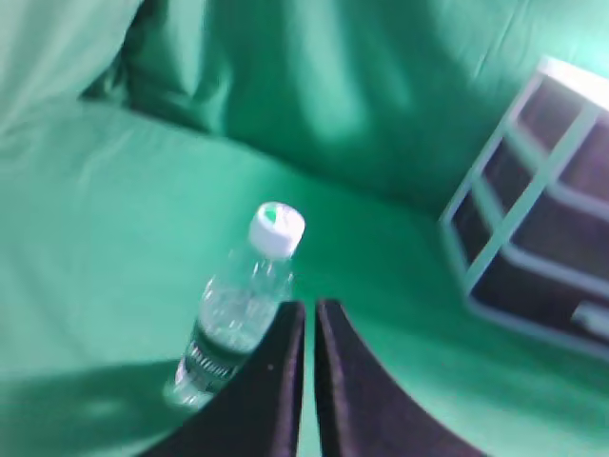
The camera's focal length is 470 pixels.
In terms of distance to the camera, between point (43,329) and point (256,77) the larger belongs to point (256,77).
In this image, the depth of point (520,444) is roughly forty-two centimetres.
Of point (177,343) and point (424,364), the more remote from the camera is point (424,364).
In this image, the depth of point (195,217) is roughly fifty-six centimetres.
